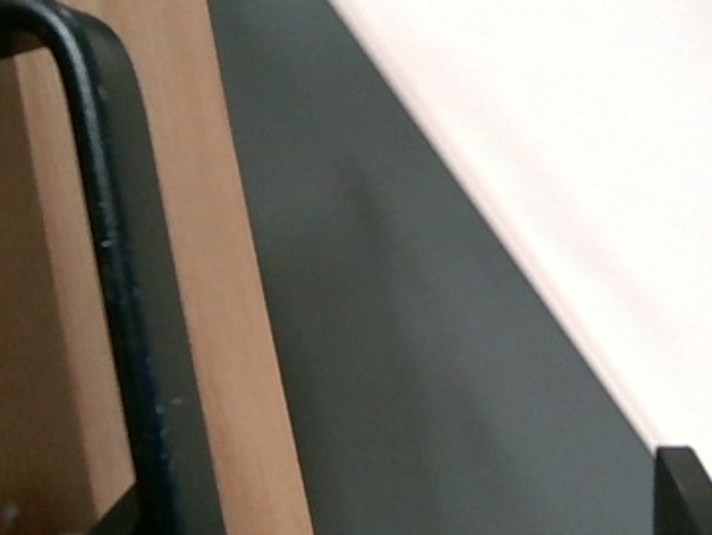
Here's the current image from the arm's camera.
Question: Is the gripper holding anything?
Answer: No, nothing can be seen held in the gripper.

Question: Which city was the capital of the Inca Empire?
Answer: The capital of the Inca Empire was Cusco, in what is now Peru.

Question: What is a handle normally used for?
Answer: Gripping, pulling or carrying something

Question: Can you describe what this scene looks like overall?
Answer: This is a close, slightly blurry view of a few plain surfaces. A curved black bar or frame runs down the left side over light brown, wood-like surfaces, with a wide dark grey panel in the middle. A bright white surface fills the upper right, and a small black piece pokes in at the lower right edge.

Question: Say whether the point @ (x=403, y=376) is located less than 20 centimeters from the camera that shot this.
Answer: No.

